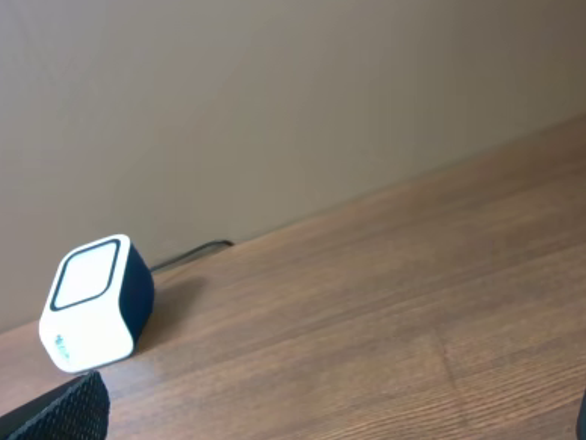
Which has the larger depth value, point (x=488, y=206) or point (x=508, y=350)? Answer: point (x=488, y=206)
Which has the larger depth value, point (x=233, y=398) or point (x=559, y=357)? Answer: point (x=233, y=398)
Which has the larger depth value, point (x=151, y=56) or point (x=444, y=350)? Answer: point (x=151, y=56)
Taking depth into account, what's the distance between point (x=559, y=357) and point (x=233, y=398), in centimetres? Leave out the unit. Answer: 23.9
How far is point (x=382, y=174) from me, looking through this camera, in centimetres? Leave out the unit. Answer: 61.3
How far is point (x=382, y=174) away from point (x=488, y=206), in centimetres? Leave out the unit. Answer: 16.2
